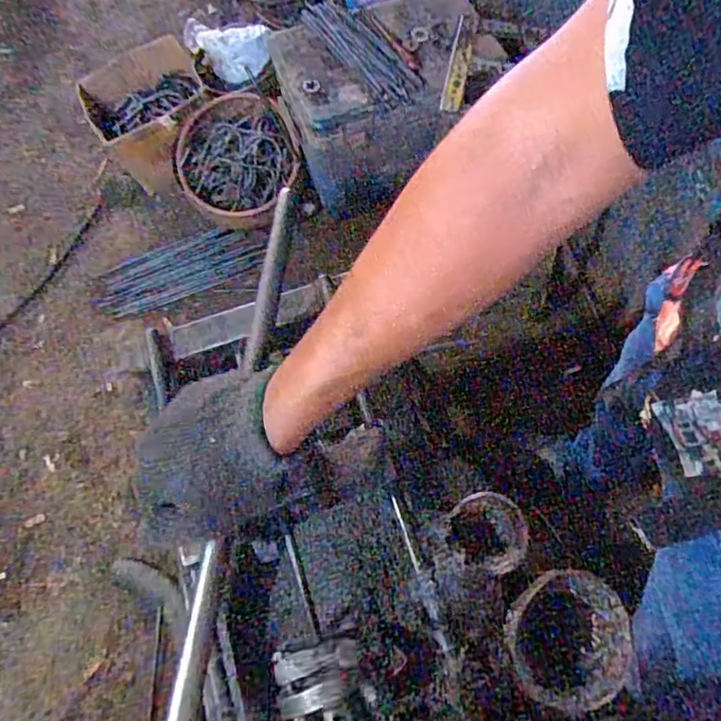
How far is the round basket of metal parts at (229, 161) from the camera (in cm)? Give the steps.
Opposite edges: (237, 91), (237, 229)
Physical size: about 35.2 cm
Size in the image = 229 - 91 = 138 px
Focal length: about 570 px
Depth = focal length * physical size / size in the image = 570 * 35.2 / 138 = 145.4 cm
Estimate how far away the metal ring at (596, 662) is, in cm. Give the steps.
Opposite edges: (569, 568), (569, 717)
Physical size: about 14.4 cm
Size in the image = 717 - 568 = 149 px
Depth = focal length * physical size / size in the image = 570 * 14.4 / 149 = 55.1 cm
